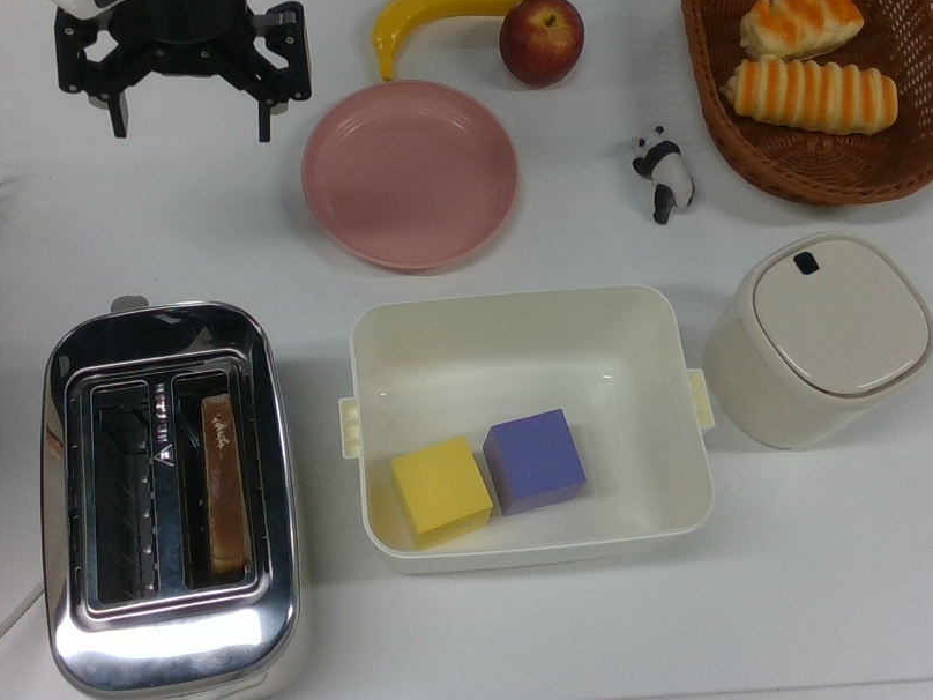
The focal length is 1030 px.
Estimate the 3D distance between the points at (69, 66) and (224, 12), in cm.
11.2
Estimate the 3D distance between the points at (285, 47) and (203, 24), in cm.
6.1
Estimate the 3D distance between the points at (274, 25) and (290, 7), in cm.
1.6
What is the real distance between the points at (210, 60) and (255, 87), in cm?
4.0
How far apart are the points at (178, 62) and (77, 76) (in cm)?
6.2
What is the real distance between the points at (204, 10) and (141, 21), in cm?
3.6
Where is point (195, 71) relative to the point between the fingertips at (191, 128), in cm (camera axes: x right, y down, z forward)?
1.6, -2.6, -6.1
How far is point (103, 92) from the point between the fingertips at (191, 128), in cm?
6.9
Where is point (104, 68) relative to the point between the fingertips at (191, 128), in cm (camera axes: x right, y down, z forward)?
-4.4, -3.0, -4.6
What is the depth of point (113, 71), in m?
0.619
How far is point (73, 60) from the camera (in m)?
0.607
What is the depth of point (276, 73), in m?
0.650
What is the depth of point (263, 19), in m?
0.606
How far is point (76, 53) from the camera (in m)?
0.603
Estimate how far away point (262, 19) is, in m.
0.606
